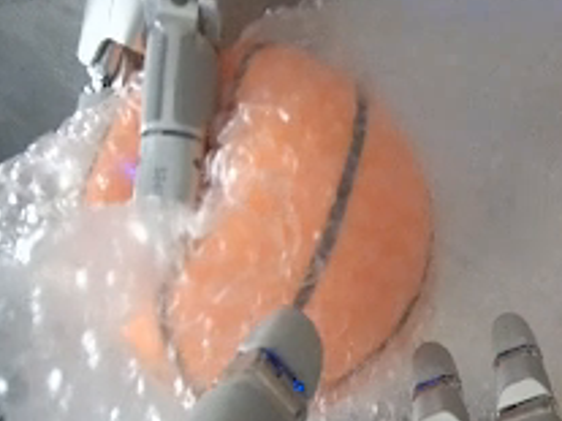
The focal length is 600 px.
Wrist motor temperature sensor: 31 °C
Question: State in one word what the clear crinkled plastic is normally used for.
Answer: Wrapping

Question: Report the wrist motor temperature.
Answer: 31 °C

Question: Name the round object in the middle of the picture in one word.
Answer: Basketball

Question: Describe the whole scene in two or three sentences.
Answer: Grey robotic fingers reach in from the edges of the view toward a round orange object with dark curved lines, which looks like a basketball. Shiny, crinkled clear plastic lies around and over parts of it. The background is a plain, hazy grey.

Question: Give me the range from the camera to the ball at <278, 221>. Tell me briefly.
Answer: The camera is separated from the ball at <278, 221> by 0.177 m.

